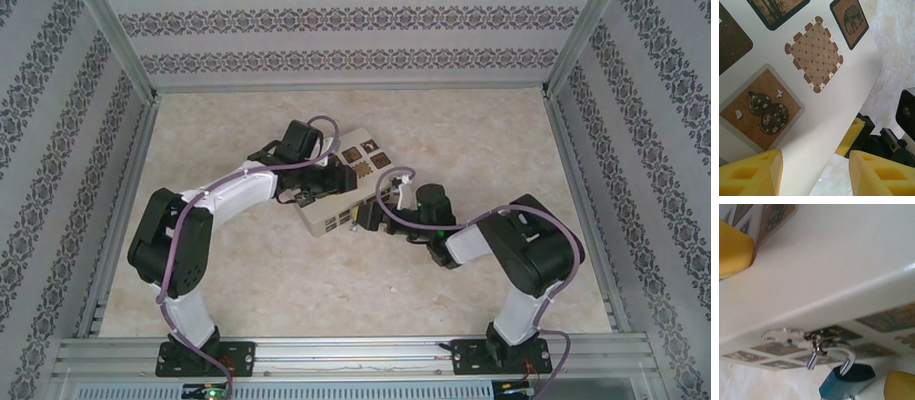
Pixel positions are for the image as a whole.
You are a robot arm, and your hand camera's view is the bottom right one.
Camera distance of the small metal hasp at 816,343?
Its depth is about 9.9 cm.
The padlock at 846,381, left of the hand or right of it?
The padlock at 846,381? right.
How far laterally do the gripper fingers have to travel to be aligned with the small metal hasp at 816,343?
Probably 1.2 cm right.
how far forward must the claw go to be level with the padlock at 846,381
About 1.6 cm along the axis.
